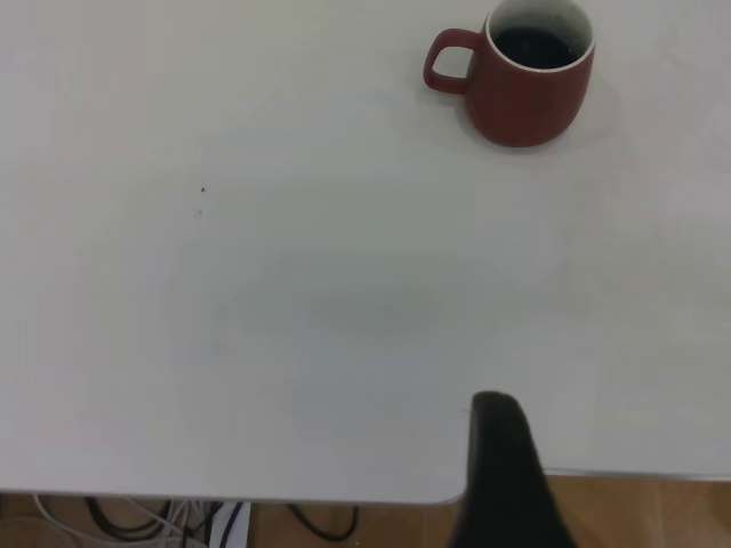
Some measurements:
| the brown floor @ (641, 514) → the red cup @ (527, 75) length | 1021mm |
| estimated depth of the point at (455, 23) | 630mm |
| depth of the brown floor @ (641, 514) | 1263mm |
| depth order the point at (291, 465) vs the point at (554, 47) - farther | The point at (554, 47) |
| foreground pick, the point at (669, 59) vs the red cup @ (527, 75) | The red cup @ (527, 75) |
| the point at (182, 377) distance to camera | 489mm |
